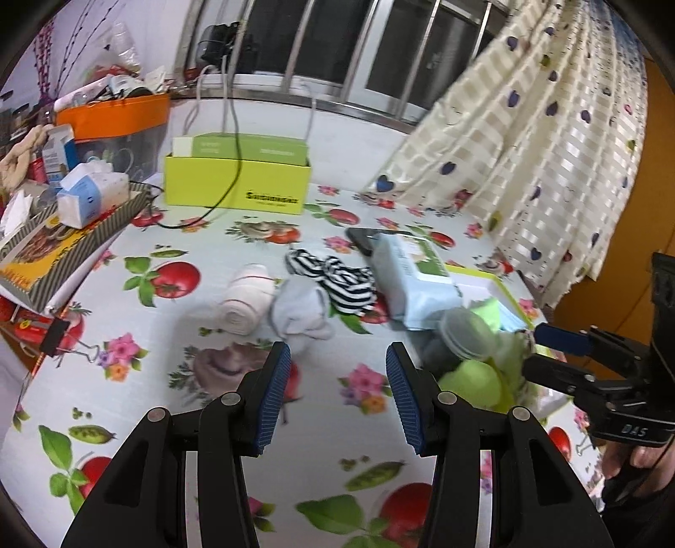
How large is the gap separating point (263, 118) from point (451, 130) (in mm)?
454

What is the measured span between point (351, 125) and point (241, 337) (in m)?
0.531

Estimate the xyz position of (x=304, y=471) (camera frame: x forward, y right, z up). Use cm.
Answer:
(16.0, -2.4, -14.4)

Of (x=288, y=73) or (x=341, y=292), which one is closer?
(x=341, y=292)

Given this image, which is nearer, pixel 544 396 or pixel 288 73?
pixel 544 396

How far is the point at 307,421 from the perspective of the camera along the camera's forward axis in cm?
19.4

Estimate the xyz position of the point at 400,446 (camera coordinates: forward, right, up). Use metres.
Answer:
(0.192, 0.057, -0.145)

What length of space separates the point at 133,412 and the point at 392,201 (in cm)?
68.9

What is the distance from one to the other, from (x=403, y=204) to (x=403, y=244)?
0.378 metres

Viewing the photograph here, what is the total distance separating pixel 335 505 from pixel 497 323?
1.056ft

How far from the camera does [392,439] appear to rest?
0.197 m

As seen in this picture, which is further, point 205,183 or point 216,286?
point 205,183

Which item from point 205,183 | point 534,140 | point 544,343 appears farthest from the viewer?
point 534,140

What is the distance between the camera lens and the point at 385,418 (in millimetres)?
212

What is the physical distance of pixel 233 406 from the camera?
7.1 centimetres

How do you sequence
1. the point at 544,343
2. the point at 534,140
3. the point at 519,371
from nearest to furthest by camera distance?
the point at 544,343
the point at 519,371
the point at 534,140

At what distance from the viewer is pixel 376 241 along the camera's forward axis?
0.390 metres

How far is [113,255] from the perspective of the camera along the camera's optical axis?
0.265 metres

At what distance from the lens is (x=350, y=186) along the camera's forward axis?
635 millimetres

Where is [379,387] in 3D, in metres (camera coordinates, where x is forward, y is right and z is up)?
(0.238, 0.044, -0.102)

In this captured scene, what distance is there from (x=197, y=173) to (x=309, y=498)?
473 mm

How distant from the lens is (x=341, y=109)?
508mm

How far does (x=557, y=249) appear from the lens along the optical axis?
0.673 metres
